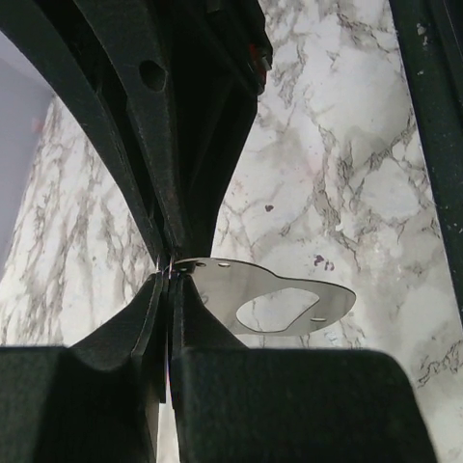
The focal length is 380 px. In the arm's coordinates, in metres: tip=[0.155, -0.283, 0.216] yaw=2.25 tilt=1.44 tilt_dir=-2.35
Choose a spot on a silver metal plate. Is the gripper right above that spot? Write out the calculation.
Silver metal plate: at (227, 284)
Going straight down, the gripper lands at: (217, 304)
Error right in the picture: about 0.009 m
Error up in the picture: about 0.005 m
Picture right, in the arm's axes = (cos(yaw), sin(yaw)) = (cos(2.25), sin(2.25)) = (-0.628, 0.778)
Picture up, in the arm's axes = (-sin(yaw), cos(yaw)) = (-0.778, -0.628)
Move = error right * picture right + error up * picture up = 0.009 * (-0.628, 0.778) + 0.005 * (-0.778, -0.628) = (-0.010, 0.004) m
Target = tip + move = (0.155, -0.283) + (-0.010, 0.004) = (0.145, -0.279) m
Length of the move = sqrt((-0.010)^2 + 0.004^2) = 0.011 m
Lined up (within 0.02 m)? 0.011 < 0.02, so yes
